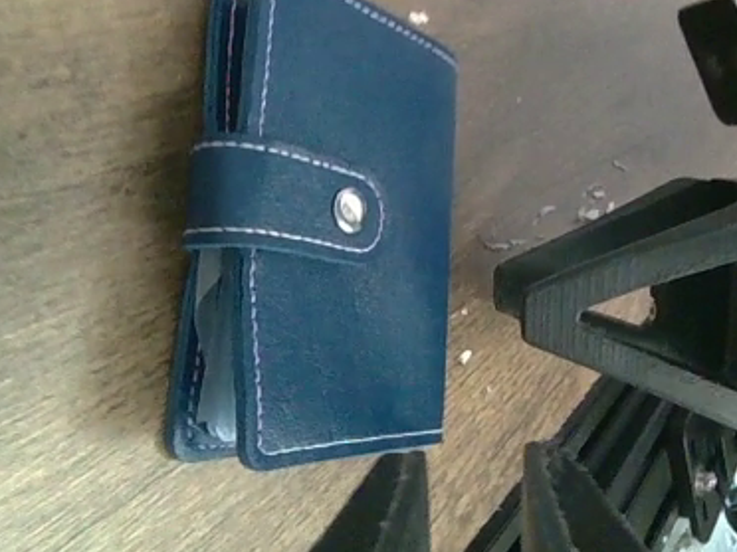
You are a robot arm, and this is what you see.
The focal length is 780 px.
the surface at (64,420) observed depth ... 0.146 m
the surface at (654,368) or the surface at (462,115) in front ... The surface at (654,368)
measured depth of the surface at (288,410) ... 0.152 m
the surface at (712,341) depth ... 0.212 m
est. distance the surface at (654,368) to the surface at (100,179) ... 0.141 m
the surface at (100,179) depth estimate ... 0.151 m
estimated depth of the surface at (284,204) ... 0.155 m
